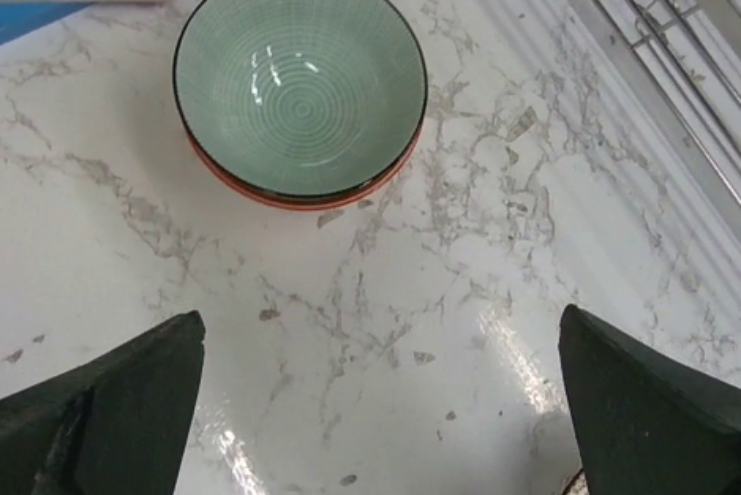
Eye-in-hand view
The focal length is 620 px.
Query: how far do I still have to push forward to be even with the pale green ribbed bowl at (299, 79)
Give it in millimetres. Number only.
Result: 189
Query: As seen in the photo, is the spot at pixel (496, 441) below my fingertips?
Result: yes
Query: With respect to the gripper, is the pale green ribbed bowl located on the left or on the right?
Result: left
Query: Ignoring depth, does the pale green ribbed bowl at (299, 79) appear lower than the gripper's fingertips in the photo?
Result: no
